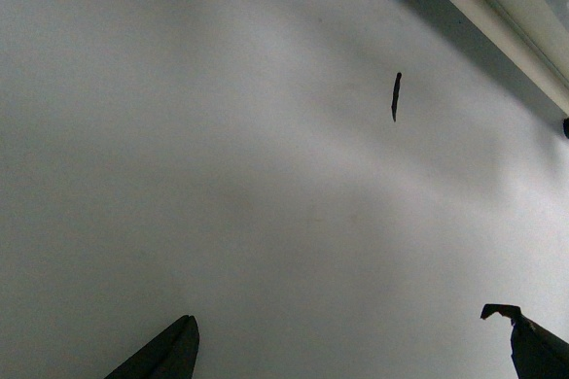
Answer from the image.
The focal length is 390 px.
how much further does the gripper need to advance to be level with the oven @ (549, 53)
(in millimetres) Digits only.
112
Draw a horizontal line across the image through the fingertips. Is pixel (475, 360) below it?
yes
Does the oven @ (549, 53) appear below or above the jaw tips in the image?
above
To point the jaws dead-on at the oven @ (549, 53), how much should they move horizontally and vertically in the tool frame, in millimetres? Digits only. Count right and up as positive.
(97, 55)
